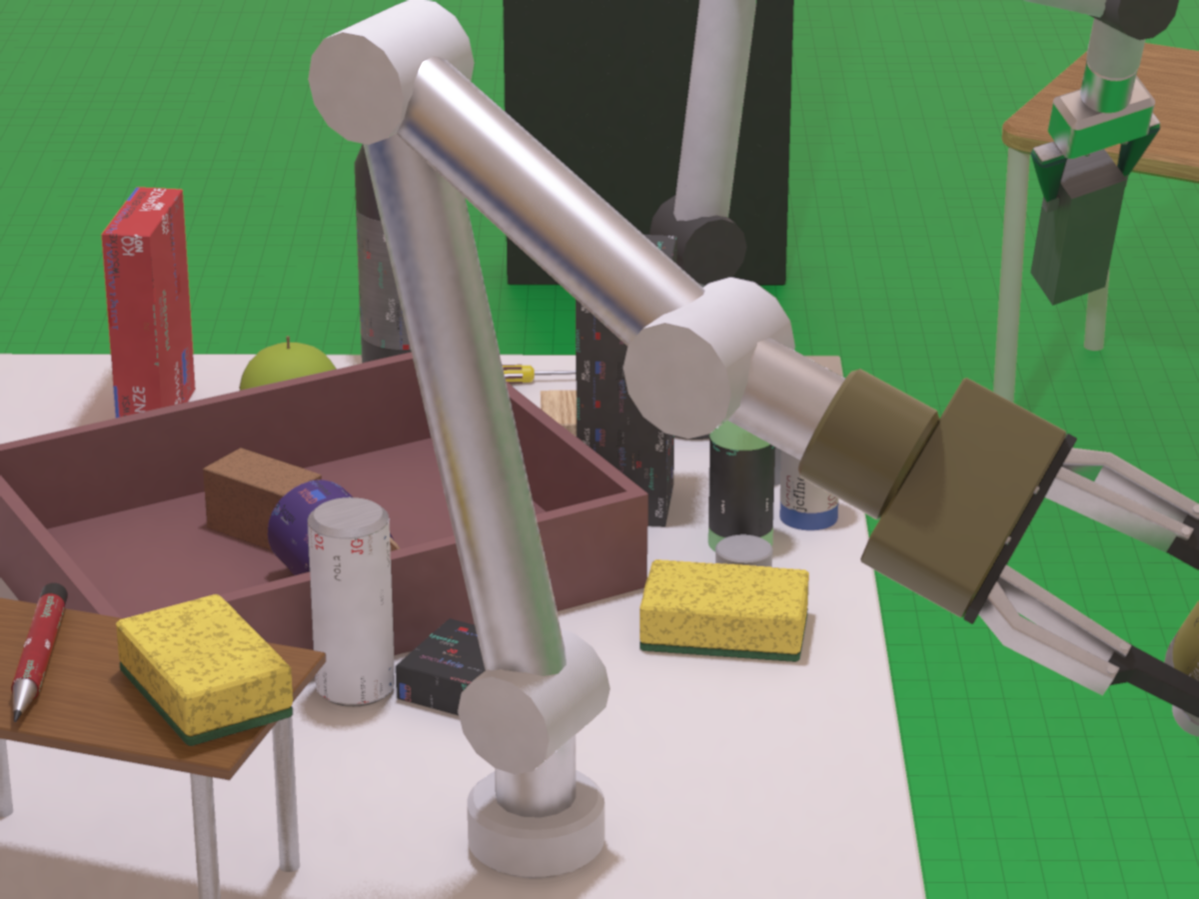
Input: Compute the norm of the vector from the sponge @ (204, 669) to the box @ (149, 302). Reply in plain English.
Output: ~0.68 metres
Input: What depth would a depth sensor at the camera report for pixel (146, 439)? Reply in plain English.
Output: Roughly 2.27 metres from the viewpoint.
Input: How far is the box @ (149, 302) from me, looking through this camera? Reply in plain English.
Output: That's 2.34 metres.
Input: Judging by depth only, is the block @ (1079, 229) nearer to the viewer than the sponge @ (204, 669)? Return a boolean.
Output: false
